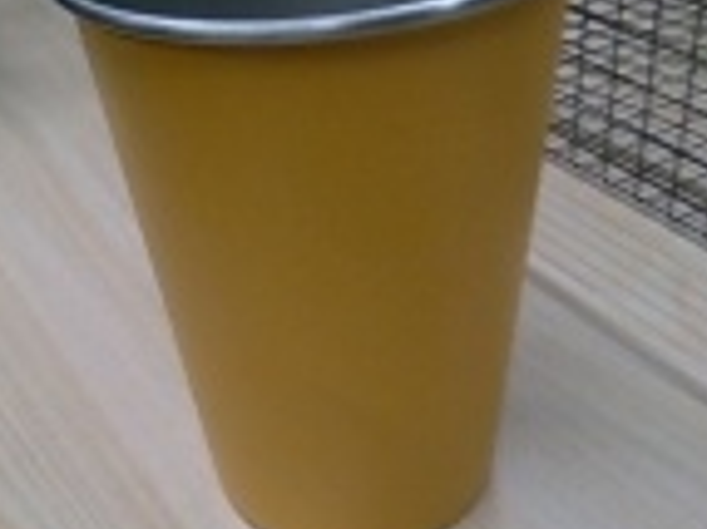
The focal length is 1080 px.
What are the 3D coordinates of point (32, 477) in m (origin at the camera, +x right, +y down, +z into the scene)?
(-0.071, 0.047, 0.231)

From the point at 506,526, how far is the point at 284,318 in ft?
0.242

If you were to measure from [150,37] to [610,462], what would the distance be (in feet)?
0.451

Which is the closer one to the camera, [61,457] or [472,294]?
[472,294]

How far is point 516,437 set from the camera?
9.29 inches

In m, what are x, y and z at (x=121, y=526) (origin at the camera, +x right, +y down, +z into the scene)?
(-0.048, 0.055, 0.217)

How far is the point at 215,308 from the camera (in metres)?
0.175

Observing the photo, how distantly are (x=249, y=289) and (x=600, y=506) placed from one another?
9.3 centimetres

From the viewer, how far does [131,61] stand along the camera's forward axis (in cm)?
15.0

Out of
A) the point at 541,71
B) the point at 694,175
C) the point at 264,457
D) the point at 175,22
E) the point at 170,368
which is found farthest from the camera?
the point at 694,175

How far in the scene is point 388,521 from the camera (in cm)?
20.4

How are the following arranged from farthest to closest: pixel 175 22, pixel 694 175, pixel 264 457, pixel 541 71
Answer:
1. pixel 694 175
2. pixel 264 457
3. pixel 541 71
4. pixel 175 22

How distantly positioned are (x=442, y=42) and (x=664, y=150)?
8.27 inches

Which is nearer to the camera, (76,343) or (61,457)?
(61,457)

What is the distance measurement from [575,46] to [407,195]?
0.272 metres

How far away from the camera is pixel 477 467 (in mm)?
211

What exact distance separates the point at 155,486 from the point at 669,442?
0.109 meters

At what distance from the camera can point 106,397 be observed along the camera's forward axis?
0.253m

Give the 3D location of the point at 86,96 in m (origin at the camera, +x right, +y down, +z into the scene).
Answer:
(-0.101, -0.063, 0.403)

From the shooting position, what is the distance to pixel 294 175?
0.153 meters

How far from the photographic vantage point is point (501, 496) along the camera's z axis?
221 millimetres

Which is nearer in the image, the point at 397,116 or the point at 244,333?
the point at 397,116

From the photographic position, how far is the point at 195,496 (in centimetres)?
22.4
